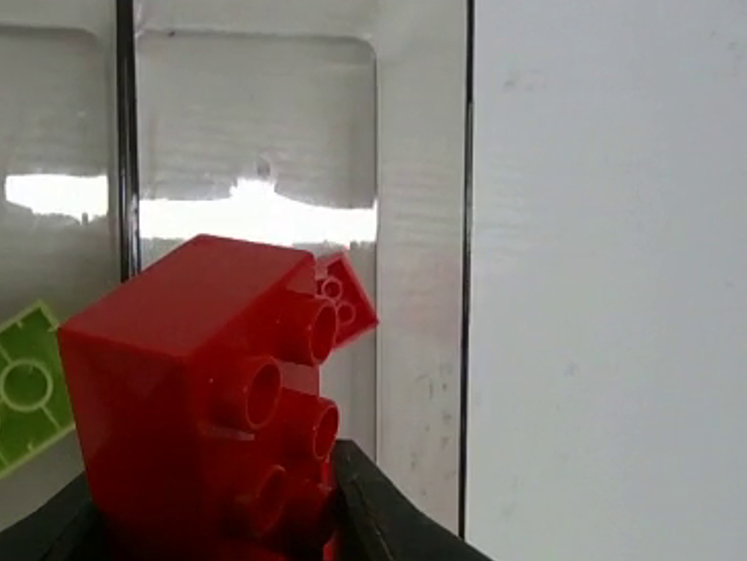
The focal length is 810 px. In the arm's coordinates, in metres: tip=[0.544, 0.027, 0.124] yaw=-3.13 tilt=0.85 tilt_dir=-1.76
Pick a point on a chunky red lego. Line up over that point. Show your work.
Chunky red lego: at (211, 410)
Going straight down, the gripper lands at: (237, 458)
Gap right in the picture ≈ -0.012 m
Gap up in the picture ≈ 0.015 m
Picture right, in the arm's axes = (cos(yaw), sin(yaw)) = (cos(-3.13), sin(-3.13)) = (-1.000, -0.012)
Picture up, in the arm's axes = (-sin(yaw), cos(yaw)) = (0.012, -1.000)
Move = gap right × picture right + gap up × picture up = -0.012 × (-1.000, -0.012) + 0.015 × (0.012, -1.000) = (0.012, -0.015) m
Target = tip + move = (0.544, 0.027) + (0.012, -0.015) = (0.556, 0.012) m
Length of the move = √(0.012² + (-0.015)²) = 0.019 m
Lined up before the move (within 0.02 m)? 0.019 < 0.02, so yes
